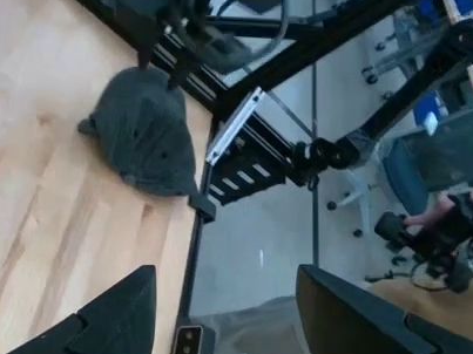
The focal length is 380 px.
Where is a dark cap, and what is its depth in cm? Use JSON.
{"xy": [135, 121], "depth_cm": 51.1}
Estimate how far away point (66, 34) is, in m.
0.541
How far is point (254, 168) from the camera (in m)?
0.849
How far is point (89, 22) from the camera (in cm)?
58.4
